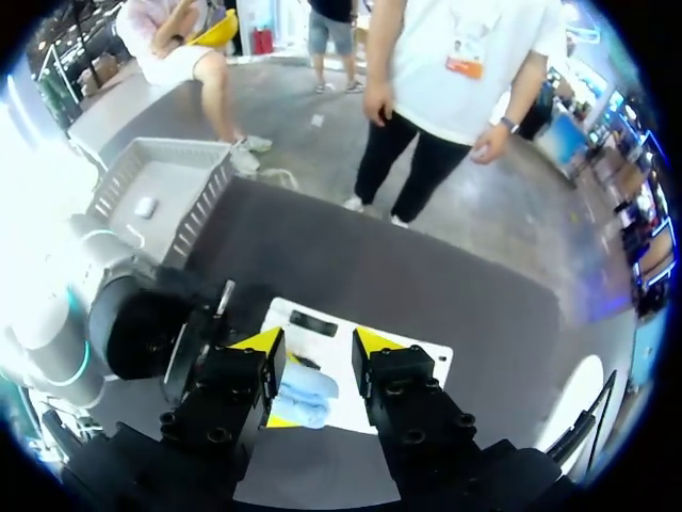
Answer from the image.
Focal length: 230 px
How far into the scene is the spot at pixel (337, 116), counting from the camera?
=> ~159 centimetres
what is distance of the spot at pixel (410, 153) to the camera
=> ~145 centimetres
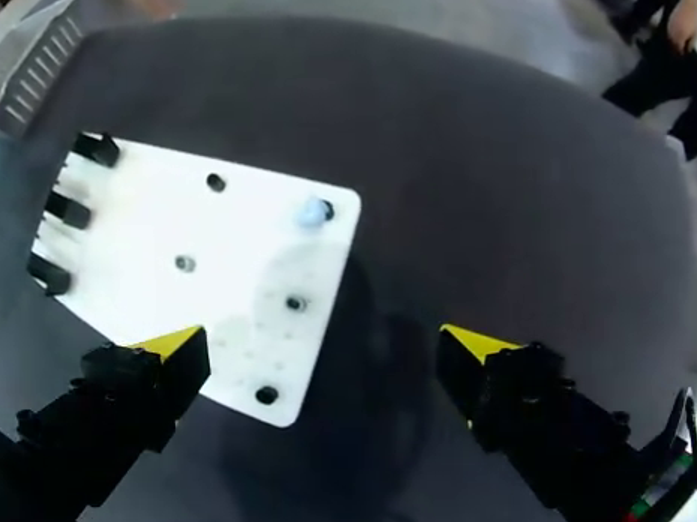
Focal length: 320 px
How far into the scene is the earbud at (312, 210), counting from the camera?
=> ~17 centimetres
what is distance of the spot at pixel (405, 212) to the camera
=> ~21 centimetres
